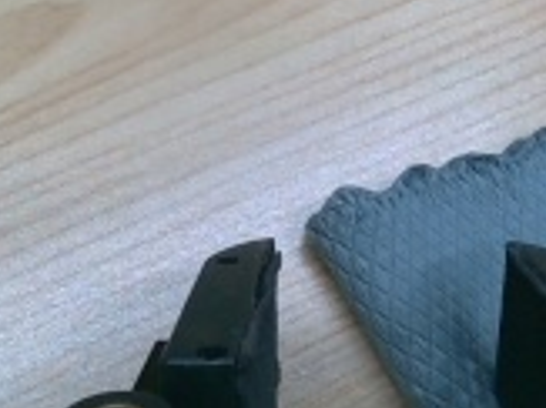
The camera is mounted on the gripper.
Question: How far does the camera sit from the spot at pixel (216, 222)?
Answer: 12.0 cm

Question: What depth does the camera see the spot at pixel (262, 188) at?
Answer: 12.3 cm

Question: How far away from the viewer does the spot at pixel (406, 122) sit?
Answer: 13.2 cm

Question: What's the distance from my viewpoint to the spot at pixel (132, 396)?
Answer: 7.0 cm

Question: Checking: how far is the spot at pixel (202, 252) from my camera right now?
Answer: 11.7 cm

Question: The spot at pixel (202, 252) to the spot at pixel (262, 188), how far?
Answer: 1.5 cm

